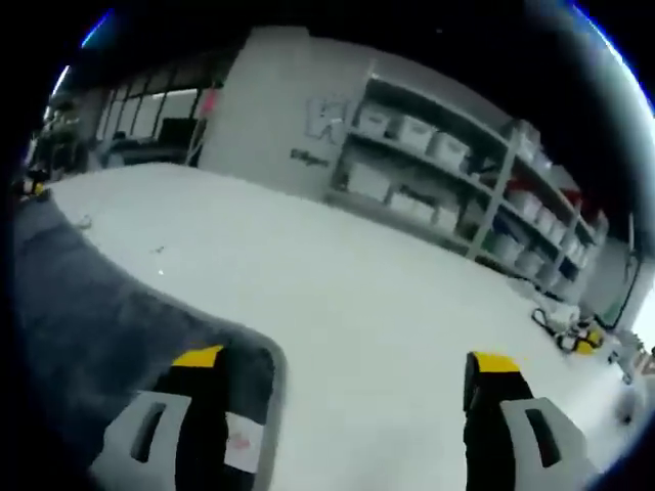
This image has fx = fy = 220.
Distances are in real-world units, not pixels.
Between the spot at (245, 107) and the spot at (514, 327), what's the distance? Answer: 9.5 feet.
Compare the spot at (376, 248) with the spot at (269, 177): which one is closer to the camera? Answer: The spot at (376, 248).
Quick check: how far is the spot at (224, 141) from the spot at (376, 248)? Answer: 8.4 feet.
